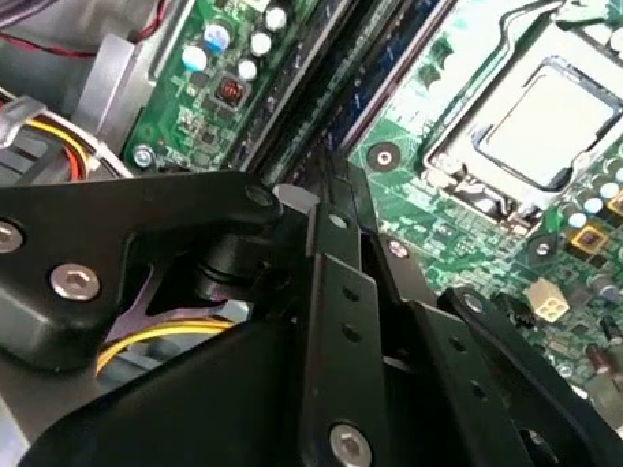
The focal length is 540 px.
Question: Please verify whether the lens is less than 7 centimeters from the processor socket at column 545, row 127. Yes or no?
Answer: No

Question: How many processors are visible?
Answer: One

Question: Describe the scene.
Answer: A black mechanical gripper with silver screws reaches over the inside of an open computer. A green circuit board with a square metal-framed processor area and long slots lies beneath it. Red, yellow and black wires run along the left side.

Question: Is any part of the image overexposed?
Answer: Yes, the upper right is washed out.

